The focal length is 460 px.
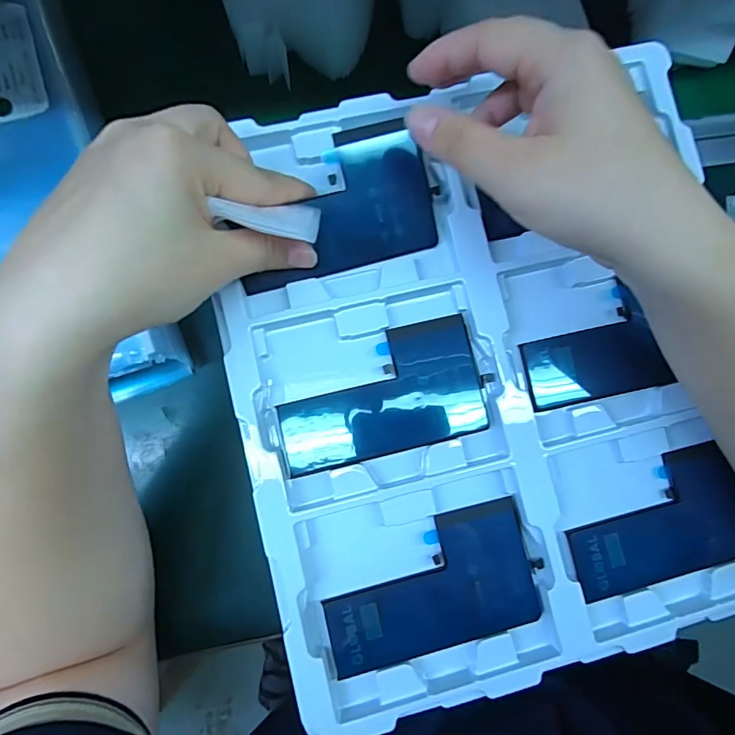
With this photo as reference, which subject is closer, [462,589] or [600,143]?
[600,143]

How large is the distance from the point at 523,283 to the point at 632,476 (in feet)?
0.410

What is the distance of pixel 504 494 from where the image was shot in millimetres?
239

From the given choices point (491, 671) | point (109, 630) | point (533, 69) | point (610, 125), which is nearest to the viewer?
point (610, 125)

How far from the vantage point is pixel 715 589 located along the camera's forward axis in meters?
0.231

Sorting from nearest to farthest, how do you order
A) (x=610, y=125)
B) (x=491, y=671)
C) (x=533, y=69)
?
(x=610, y=125), (x=533, y=69), (x=491, y=671)

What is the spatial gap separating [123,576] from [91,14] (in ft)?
1.399

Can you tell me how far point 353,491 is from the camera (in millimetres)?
238

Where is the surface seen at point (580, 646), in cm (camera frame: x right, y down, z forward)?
(10.9, 14.2, 22.1)

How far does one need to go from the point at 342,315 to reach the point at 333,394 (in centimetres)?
4.3

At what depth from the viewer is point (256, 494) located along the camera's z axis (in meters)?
0.234

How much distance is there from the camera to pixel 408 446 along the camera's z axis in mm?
245

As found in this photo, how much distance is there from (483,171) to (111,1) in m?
0.383

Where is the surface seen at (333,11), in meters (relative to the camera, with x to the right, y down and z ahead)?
(-0.022, -0.253, 0.346)

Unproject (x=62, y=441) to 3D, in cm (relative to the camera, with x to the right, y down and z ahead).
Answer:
(-12.1, 3.0, 19.4)

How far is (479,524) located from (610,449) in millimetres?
85

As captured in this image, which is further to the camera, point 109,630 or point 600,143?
point 109,630

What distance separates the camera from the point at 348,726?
0.707 feet

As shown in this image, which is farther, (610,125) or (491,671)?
(491,671)

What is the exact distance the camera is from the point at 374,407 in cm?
24.7

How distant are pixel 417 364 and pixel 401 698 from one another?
16.9 cm

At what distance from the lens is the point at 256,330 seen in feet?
0.820

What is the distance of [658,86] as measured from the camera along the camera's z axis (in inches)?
10.34
